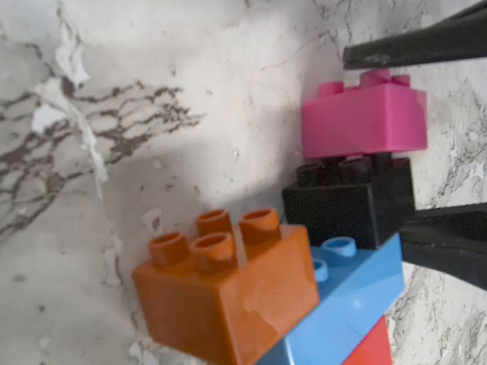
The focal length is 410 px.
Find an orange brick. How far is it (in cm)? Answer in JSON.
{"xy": [226, 297], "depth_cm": 7.1}
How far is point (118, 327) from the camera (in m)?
0.10
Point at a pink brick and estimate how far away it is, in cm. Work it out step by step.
Position in the image: (370, 117)
Edges: (302, 118), (426, 107)
Size in pixels = √((426 - 302)² + (118 - 107)²) = 124 px
Actual size ≈ 3.9 cm
Depth = focal length · actual size / size in pixels = 410 · 3.9 / 124 = 12.9 cm
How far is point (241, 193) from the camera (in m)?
0.13
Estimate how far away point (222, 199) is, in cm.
12.2
